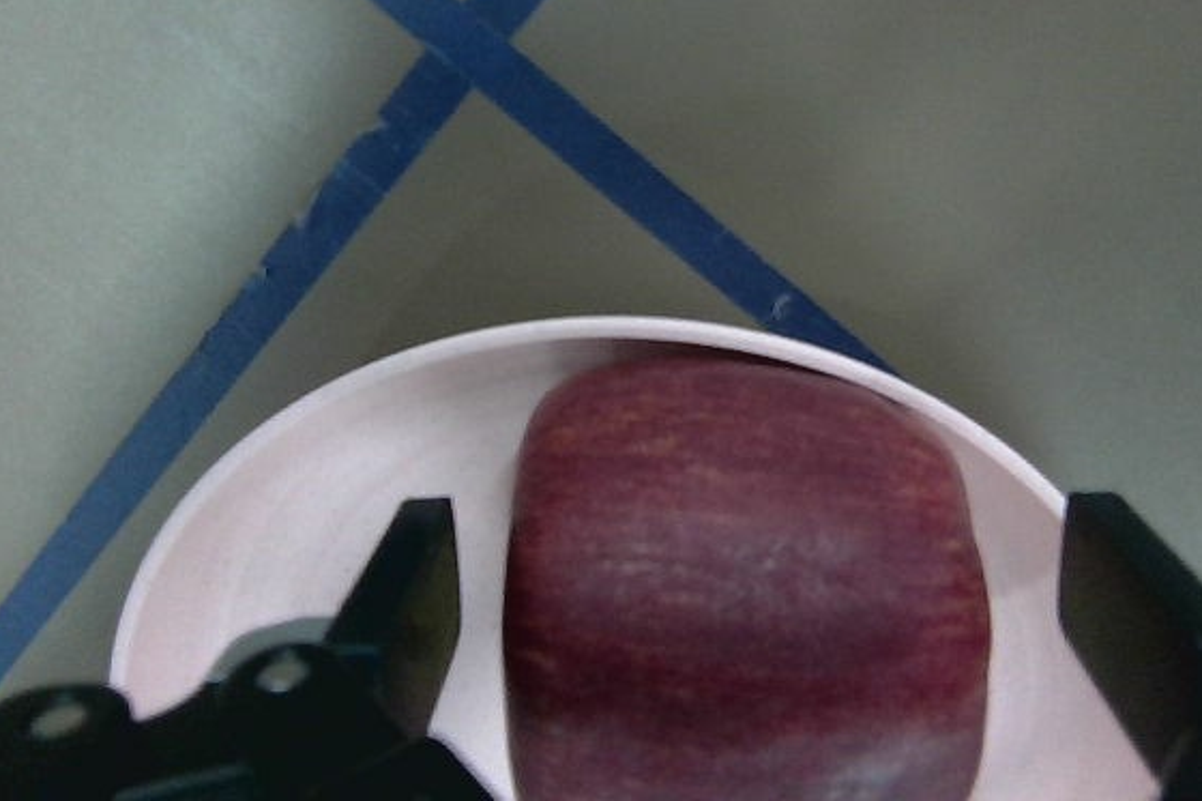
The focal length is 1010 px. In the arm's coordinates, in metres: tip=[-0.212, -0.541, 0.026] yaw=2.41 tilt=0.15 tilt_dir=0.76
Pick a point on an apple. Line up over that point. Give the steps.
Apple: pixel (752, 585)
Spot straight below the gripper: (755, 525)
Error right in the image ≈ -0.002 m
Error up in the image ≈ 0.016 m (measured in the arm's xy plane; from this camera angle, the point appears below the landing spot)
Image right, in the arm's axes = (cos(yaw), sin(yaw)) = (cos(2.41), sin(2.41)) = (-0.744, 0.668)
Image up, in the arm's axes = (-sin(yaw), cos(yaw)) = (-0.668, -0.744)
Move = error right × image right + error up × image up = -0.002 × (-0.744, 0.668) + 0.016 × (-0.668, -0.744) = (-0.009, -0.013) m
Target = tip + move = (-0.212, -0.541) + (-0.009, -0.013) = (-0.221, -0.554) m
Distance to move = √((-0.009)² + (-0.013)²) = 0.016 m
Lined up before the move (within 0.02 m)? 0.016 < 0.02, so yes
